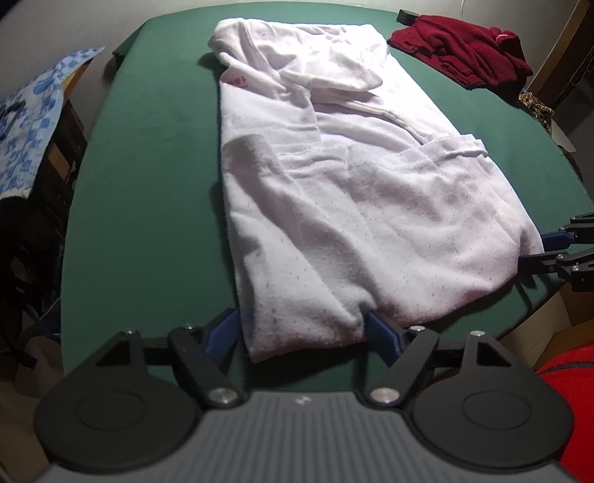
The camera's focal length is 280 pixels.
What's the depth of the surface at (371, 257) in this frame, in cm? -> Estimated at 17.7 cm.
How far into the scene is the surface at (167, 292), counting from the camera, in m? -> Roughly 0.160 m from the viewpoint.
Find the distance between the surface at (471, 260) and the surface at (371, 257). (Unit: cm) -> Roughly 9.6 cm in a straight line.
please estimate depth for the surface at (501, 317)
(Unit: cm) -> The depth is 18.1 cm.
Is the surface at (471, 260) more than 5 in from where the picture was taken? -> Yes
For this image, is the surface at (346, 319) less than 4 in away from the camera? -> No
